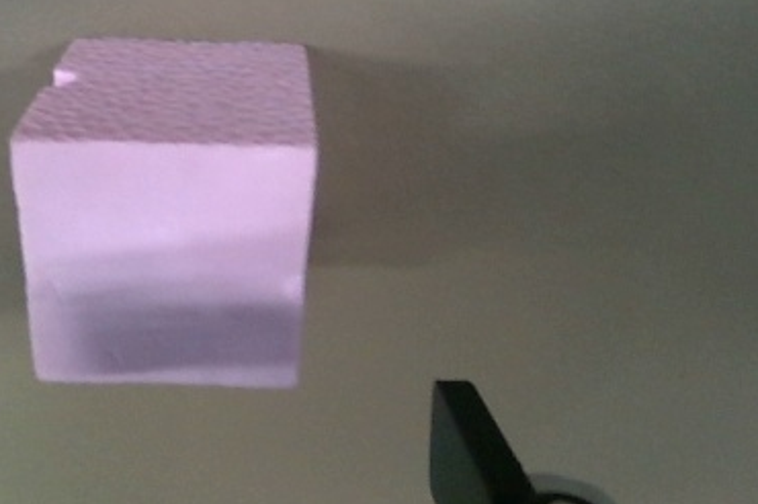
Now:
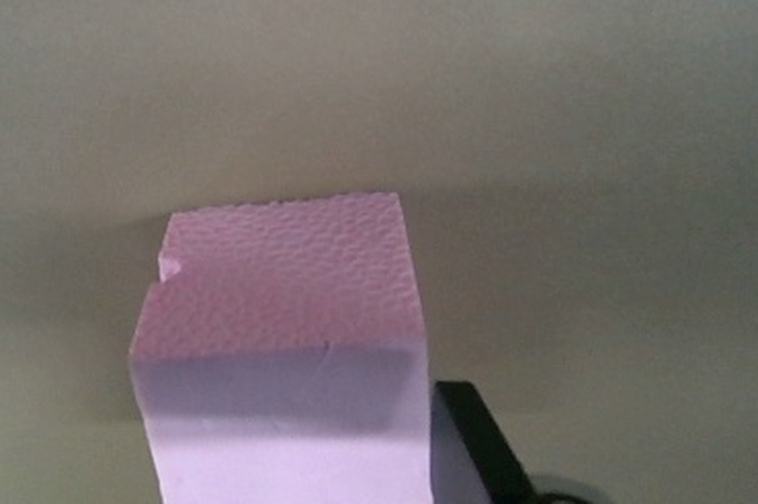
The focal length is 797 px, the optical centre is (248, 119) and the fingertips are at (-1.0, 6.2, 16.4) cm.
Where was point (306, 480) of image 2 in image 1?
[177, 290]
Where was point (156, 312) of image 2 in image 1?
[46, 108]
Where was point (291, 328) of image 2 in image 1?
[185, 134]
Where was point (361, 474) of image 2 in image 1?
[233, 288]
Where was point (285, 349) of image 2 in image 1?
[175, 149]
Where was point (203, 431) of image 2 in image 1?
[79, 228]
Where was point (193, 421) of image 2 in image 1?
[70, 215]
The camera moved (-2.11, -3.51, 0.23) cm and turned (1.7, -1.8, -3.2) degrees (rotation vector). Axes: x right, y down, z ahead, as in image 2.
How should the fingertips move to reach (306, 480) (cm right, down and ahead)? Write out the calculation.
Same point in image 1: (177, 290)
Lens distortion: small
With the camera's turn undone = (177, 290) rotated by (-1.7, 1.8, 3.2) degrees = (192, 311)
Parallax in y = 311 - 480 = -169 px
Pixels from centre = 311 - 119 = 192 px
Depth = (focal length × move down - pixels from centre × move ahead) / parallax = (797 × (-3.51) - 192 × 0.23) / (-169) = (-2797.47 - 44.16) / (-169) = -2841.63 / (-169) = 16.8 cm
Right of the camera = (x - centre x) × depth / focal length = (306 - 248) × 16.8 / 797 = 1.2 cm
Down from the camera = (y - centre y) × depth / focal length = (480 - 119) × 16.8 / 797 = 7.6 cm
Offset = (right, down, depth) - fingertips = (1.2, 7.6, 16.8) - (-1.0, 6.2, 16.4) = (2.2, 1.4, 0.4) cm
Between the fingers? maybe
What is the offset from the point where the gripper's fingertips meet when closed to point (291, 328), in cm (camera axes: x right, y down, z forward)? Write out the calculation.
Same point in image 1: (185, 134)
Lens distortion: small
With the camera's turn undone = (185, 134) rotated by (-1.7, 1.8, 3.2) degrees = (209, 155)
Parallax in y = 155 - 328 = -173 px
Pixels from centre = 155 - 119 = 36 px
Depth = (focal length × move down - pixels from centre × move ahead) / parallax = (797 × (-3.51) - 36 × 0.23) / (-173) = (-2797.47 - 8.28) / (-173) = -2805.75 / (-173) = 16.2 cm
Right of the camera = (x - centre x) × depth / focal length = (291 - 248) × 16.2 / 797 = 0.9 cm
Down from the camera = (y - centre y) × depth / focal length = (328 - 119) × 16.2 / 797 = 4.2 cm
Offset = (right, down, depth) - fingertips = (0.9, 4.2, 16.2) - (-1.0, 6.2, 16.4) = (1.9, -2.0, -0.2) cm
Between the fingers? no
